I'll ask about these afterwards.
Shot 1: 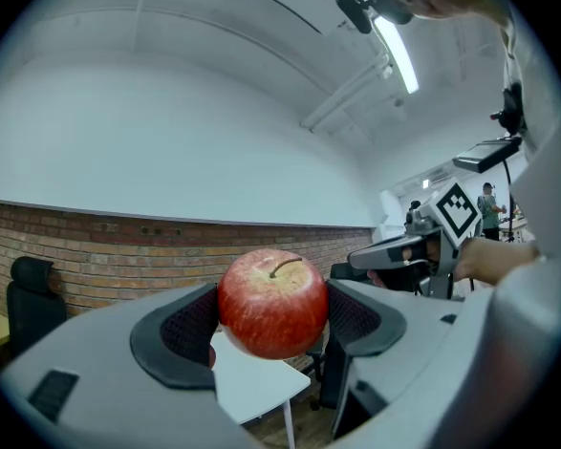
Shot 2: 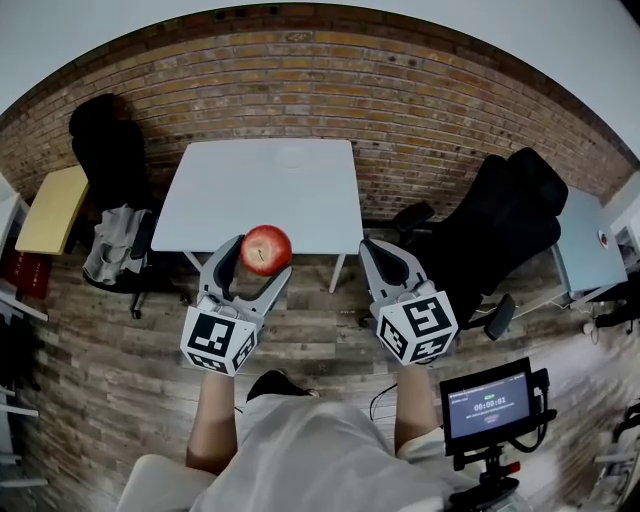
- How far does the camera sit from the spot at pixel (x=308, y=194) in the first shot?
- 1.35 metres
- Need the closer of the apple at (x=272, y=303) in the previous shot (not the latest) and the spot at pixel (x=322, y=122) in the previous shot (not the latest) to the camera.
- the apple at (x=272, y=303) in the previous shot (not the latest)
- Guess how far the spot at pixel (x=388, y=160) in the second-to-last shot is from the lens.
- 2.43 metres
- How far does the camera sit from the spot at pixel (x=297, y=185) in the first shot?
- 1.28 metres
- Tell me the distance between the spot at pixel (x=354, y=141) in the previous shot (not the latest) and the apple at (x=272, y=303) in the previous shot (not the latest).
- 3.44 metres
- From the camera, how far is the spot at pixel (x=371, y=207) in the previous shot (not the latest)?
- 2.63 metres
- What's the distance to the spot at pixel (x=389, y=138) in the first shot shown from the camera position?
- 2.34 metres
